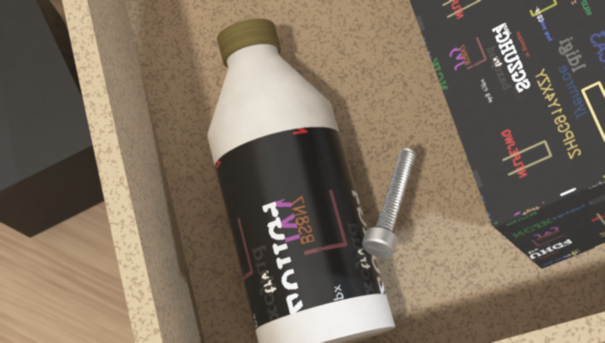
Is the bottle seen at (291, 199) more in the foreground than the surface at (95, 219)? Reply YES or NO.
YES
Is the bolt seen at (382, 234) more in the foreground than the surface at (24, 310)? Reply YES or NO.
YES
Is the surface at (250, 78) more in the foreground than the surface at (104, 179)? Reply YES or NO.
NO
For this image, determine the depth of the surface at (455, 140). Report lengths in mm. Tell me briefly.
472 millimeters or so.
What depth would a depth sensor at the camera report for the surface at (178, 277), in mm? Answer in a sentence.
It's roughly 421 millimeters from the lens.
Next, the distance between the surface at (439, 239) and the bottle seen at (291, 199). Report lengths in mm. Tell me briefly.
Around 95 millimeters, point to point.
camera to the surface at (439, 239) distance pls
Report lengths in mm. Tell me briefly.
459 millimeters from the camera.
